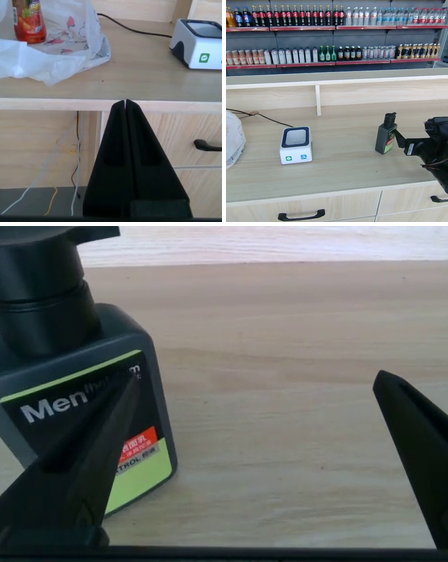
- What distance separates point (406, 355) from the camera?
- ~274 millimeters
- What distance separates the pump bottle located at (69, 403) from the camera?
- ~122 millimeters
- What distance separates point (175, 249) from the camera?
- ~445 millimeters
- What distance separates point (310, 298) from the camera?
- ~364 millimeters
- What distance separates point (342, 404) from the camera?
- ~230 millimeters
- What distance separates point (43, 487) from the camera?
- ~71 millimeters
- I want to know how far point (106, 373) is from the camera.
- ~123 millimeters
